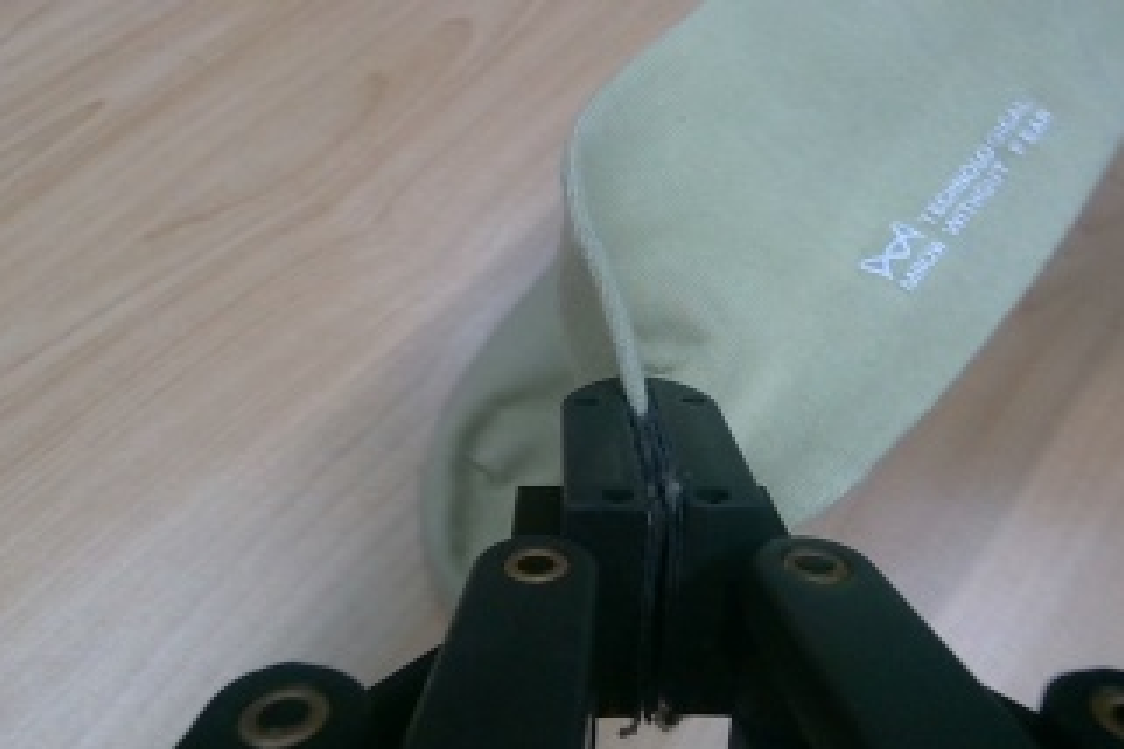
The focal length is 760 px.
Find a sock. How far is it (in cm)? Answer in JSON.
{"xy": [800, 225], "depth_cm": 11.9}
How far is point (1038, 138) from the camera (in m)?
0.121
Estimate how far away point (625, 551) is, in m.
0.081
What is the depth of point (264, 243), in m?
0.239
